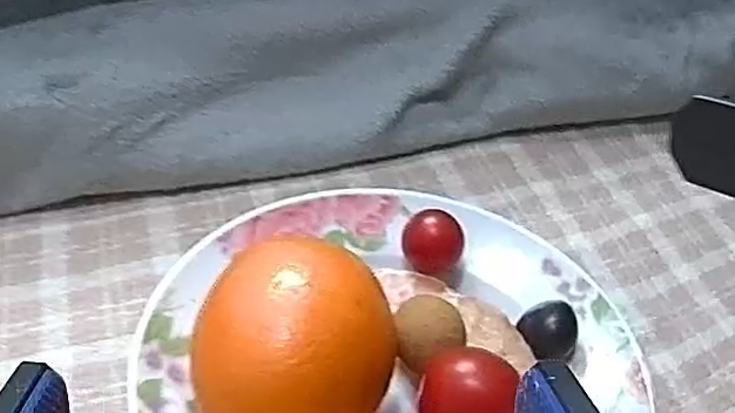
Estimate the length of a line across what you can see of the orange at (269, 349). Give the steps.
True size ~ 6.2 cm
Endpoints: (192, 374), (390, 312)
Size in the image = sqrt((390 - 192)**2 + (374 - 312)**2) = 207 px
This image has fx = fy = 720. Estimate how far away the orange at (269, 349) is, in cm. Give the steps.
Distance from the camera = focal length * true size / size in the image = 720 * 6.2 / 207 = 21.6 cm
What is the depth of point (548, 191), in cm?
35.9
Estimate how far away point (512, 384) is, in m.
0.206
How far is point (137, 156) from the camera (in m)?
0.319
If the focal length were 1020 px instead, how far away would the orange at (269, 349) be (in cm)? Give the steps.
Distance from the camera = focal length * true size / size in the image = 1020 * 6.2 / 207 = 30.6 cm
